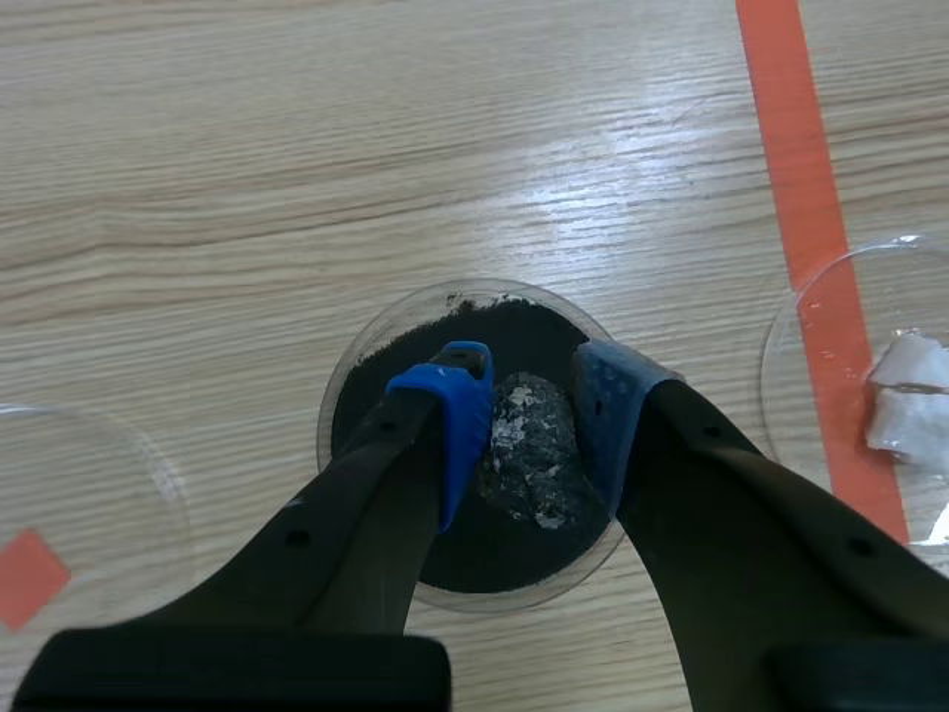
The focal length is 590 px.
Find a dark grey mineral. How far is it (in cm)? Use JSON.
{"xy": [533, 453], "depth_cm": 14.0}
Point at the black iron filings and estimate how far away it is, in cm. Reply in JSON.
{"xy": [512, 331], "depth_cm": 17.3}
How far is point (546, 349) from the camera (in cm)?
17.3
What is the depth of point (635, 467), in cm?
12.0
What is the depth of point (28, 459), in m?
0.166
